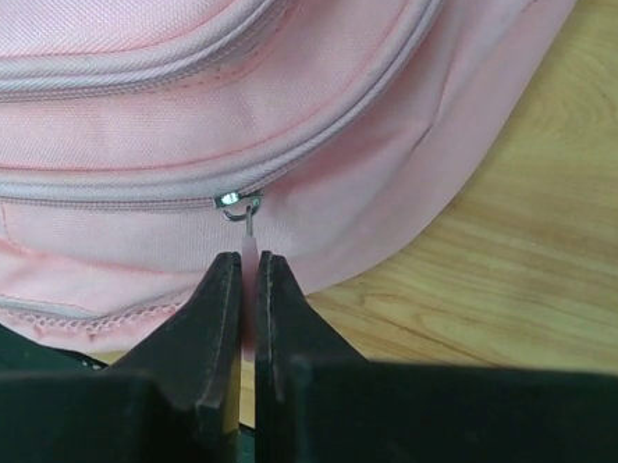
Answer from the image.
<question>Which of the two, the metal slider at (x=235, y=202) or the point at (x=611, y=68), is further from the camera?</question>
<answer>point at (x=611, y=68)</answer>
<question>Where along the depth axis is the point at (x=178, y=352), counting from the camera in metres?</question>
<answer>0.086</answer>
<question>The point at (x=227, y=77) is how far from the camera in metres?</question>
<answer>0.138</answer>
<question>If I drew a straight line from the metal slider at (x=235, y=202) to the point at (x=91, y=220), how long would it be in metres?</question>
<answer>0.051</answer>
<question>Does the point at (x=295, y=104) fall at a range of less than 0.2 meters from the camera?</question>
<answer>yes</answer>
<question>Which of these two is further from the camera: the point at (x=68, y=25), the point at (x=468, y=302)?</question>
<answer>point at (x=468, y=302)</answer>
